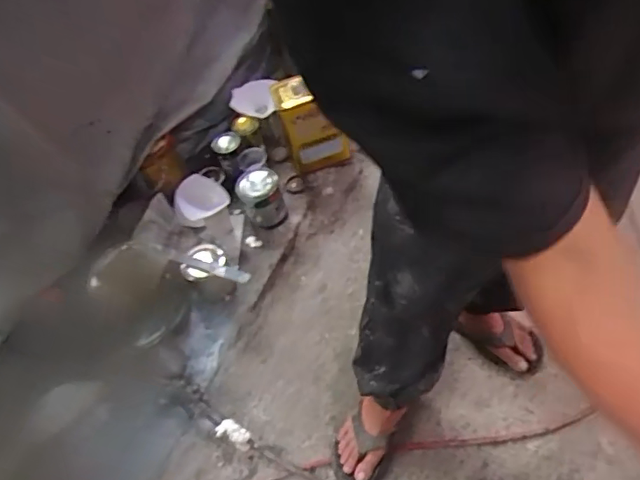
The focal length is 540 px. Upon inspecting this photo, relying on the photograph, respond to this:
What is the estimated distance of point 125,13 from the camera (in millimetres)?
1072

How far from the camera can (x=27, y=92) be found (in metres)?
0.97

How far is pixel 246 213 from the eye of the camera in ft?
4.26

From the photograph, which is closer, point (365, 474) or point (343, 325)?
point (365, 474)

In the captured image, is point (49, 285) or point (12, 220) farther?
point (49, 285)

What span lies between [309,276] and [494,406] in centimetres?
50.5

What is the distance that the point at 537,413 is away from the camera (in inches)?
44.44

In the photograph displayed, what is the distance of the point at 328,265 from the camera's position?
133.8cm

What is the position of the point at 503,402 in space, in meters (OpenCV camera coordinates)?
(0.390, 0.347, 1.153)

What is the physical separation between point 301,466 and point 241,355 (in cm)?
26.7

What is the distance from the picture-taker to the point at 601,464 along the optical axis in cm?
105.4

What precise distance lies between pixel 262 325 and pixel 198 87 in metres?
0.57

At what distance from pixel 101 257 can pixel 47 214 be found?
0.19m

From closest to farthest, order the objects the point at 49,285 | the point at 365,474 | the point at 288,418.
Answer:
the point at 49,285, the point at 365,474, the point at 288,418

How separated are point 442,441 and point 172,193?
814mm

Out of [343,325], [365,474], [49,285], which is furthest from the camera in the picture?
[343,325]

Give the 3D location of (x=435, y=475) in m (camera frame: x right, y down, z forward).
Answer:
(0.230, 0.470, 1.080)

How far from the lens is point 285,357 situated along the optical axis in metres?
1.22

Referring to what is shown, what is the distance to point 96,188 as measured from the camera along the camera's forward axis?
104.7 cm

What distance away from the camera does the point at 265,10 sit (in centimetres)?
142.5

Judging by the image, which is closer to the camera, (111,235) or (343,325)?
(111,235)

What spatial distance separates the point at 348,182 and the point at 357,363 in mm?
539

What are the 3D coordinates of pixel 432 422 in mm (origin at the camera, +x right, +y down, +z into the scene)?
(229, 373, 1103)
